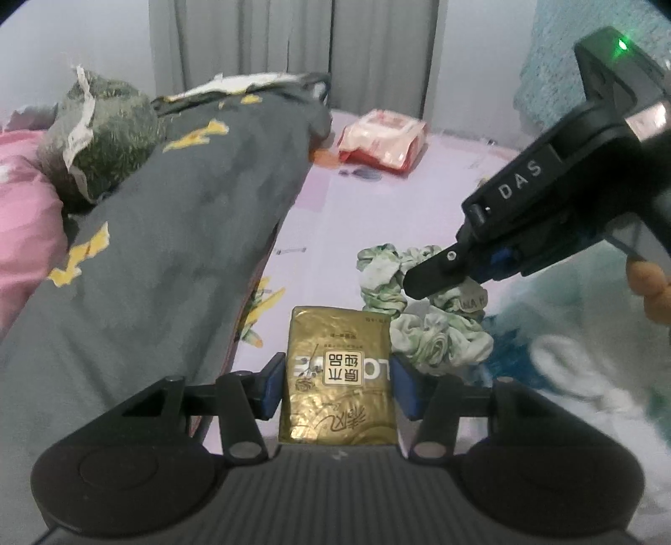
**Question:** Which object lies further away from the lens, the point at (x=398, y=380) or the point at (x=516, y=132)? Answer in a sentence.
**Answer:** Of the pair the point at (x=398, y=380) and the point at (x=516, y=132), the one farther out is the point at (x=516, y=132).

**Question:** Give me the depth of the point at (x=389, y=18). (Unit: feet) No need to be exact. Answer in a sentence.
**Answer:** The distance from the camera to the point at (x=389, y=18) comes out to 5ft.

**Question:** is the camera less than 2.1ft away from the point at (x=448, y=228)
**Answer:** yep

